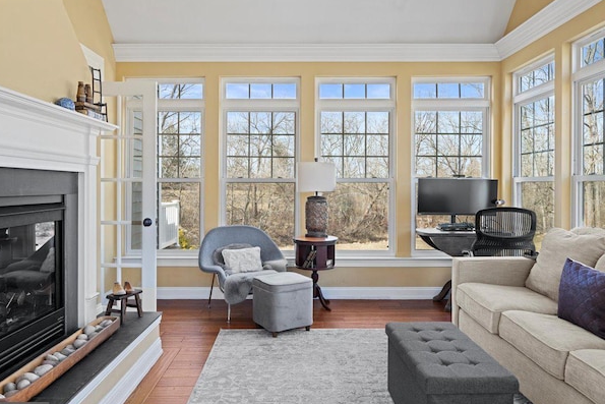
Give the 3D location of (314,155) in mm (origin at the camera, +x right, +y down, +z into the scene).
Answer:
(140, -536, 4918)

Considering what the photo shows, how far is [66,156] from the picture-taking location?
2.64m

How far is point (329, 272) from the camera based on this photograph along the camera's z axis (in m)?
4.91

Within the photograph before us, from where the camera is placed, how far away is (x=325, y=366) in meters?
2.96

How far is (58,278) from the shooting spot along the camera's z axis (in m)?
2.66

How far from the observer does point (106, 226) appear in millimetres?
4582

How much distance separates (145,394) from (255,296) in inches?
54.0

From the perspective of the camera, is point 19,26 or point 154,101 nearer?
point 19,26

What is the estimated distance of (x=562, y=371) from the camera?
205 centimetres

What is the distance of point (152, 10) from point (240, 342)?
3.56m

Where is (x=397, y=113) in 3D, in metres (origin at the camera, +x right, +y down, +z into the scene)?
(1.08, -1.01, 4.91)

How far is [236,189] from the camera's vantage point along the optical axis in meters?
5.01

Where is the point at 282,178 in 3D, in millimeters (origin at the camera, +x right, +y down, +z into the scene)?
(-238, -273, 5009)

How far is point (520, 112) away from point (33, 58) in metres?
4.62

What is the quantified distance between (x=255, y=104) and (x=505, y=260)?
3108 millimetres

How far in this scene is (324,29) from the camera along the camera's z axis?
15.6ft

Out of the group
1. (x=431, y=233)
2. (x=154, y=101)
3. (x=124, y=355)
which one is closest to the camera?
(x=124, y=355)

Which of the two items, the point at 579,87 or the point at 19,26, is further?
the point at 579,87

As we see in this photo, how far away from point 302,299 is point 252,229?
1.23 m

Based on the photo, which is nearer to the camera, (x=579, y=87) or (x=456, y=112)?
(x=579, y=87)

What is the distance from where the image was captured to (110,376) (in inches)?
92.4

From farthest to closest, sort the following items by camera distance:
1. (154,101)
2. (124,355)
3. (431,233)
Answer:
(431,233), (154,101), (124,355)

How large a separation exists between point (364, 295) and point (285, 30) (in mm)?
3121
